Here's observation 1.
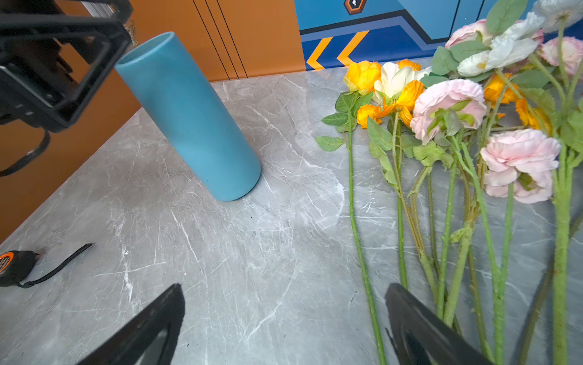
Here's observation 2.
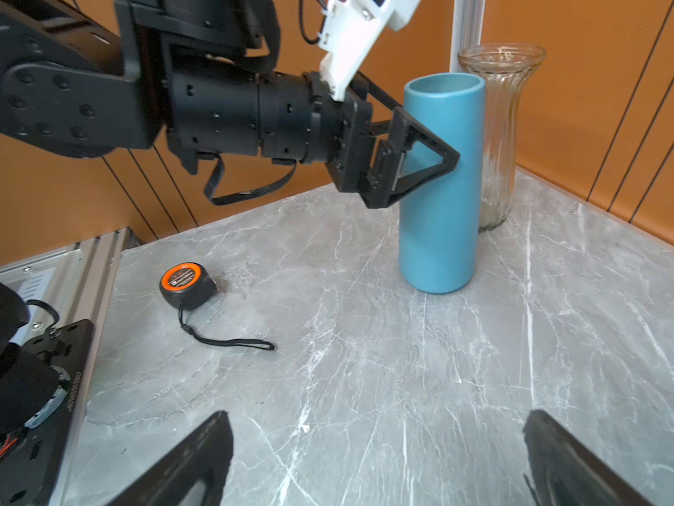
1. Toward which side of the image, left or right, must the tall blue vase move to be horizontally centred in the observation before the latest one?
right
